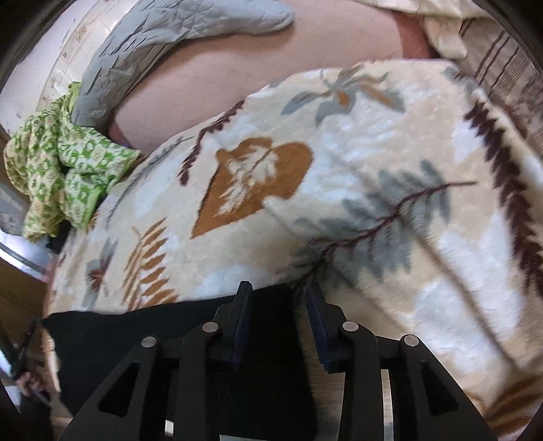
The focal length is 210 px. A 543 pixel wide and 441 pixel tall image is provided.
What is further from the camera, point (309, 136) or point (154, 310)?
point (309, 136)

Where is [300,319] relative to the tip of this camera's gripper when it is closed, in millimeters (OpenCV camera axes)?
(15, 19, 0)

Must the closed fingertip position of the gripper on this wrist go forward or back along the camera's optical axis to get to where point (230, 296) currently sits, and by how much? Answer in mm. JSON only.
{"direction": "forward", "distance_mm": 22}

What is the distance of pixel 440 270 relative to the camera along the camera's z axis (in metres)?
0.098

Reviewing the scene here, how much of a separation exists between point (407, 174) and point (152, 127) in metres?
0.468

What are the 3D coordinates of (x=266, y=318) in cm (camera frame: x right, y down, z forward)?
(-0.6, 5.5, 12.9)

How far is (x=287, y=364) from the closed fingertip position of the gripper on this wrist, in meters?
0.048

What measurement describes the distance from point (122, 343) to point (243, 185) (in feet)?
0.687

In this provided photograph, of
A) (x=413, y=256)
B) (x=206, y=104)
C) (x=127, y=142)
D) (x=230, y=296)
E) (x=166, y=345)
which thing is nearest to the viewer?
(x=166, y=345)

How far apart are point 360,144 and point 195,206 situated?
17.6 cm

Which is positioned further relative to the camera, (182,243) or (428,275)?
(182,243)

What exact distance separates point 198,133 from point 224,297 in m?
0.279

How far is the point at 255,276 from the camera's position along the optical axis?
0.508 ft

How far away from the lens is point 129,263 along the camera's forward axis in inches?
8.84

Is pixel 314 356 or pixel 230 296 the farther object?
pixel 230 296

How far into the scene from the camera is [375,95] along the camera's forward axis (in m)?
0.182

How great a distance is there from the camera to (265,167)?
193 millimetres

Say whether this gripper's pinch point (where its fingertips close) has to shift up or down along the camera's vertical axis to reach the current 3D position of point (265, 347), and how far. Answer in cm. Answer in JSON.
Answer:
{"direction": "down", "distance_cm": 3.5}

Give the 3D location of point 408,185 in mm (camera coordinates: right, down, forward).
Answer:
(93, -34, 124)

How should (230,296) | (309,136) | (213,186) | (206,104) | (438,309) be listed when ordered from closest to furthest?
1. (438,309)
2. (230,296)
3. (309,136)
4. (213,186)
5. (206,104)

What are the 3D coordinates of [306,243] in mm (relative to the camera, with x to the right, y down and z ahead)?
(22, 6, 149)

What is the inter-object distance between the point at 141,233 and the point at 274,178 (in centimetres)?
19.6

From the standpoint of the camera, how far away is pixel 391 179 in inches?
5.23

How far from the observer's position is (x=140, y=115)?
1.081 ft

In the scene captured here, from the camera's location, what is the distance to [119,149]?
323mm

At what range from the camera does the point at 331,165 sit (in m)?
0.166

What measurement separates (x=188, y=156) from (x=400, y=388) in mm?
331
